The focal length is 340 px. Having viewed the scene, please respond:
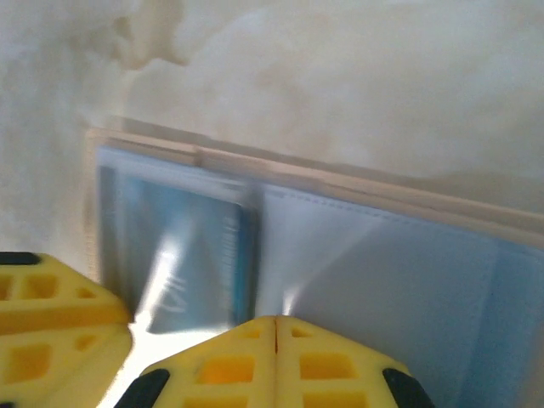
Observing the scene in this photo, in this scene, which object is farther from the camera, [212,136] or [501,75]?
[212,136]

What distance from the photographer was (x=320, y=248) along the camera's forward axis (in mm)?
89

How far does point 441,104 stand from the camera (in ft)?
0.235

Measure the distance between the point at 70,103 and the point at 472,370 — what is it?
0.181 m

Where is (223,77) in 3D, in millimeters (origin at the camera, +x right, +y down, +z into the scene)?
(-15, -40, 104)

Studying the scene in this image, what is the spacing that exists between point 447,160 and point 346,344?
0.046m

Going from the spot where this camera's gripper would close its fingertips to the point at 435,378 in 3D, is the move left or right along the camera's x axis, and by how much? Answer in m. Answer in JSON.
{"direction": "right", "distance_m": 0.037}

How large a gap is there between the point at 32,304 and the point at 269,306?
3.00 inches

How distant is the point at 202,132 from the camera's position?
0.110 m

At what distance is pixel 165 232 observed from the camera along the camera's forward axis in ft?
0.382

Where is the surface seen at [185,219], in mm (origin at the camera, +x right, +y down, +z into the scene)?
(-29, 4, 111)

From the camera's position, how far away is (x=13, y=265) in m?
0.115

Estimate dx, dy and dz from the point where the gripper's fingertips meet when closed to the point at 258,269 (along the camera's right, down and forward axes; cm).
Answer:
(-0.5, -1.7, 0.7)

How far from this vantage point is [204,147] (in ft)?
0.364

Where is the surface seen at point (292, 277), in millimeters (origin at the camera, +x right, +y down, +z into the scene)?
(6, 20, 94)

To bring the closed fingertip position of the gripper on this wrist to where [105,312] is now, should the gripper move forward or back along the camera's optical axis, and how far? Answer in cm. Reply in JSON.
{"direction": "forward", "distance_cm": 2.4}

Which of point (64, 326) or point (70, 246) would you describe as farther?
point (70, 246)

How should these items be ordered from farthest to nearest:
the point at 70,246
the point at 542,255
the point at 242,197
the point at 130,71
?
the point at 70,246
the point at 130,71
the point at 242,197
the point at 542,255

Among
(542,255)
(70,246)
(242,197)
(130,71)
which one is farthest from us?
(70,246)

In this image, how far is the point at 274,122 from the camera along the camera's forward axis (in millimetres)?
95

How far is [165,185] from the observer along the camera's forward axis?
0.374 ft

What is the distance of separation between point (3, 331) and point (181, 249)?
0.197ft

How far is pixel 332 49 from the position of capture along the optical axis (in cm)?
8.4

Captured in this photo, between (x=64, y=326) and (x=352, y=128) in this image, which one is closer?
(x=352, y=128)

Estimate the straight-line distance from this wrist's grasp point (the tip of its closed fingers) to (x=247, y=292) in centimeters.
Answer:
1.6

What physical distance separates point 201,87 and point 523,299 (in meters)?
0.102

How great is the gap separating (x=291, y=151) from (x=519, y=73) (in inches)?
2.07
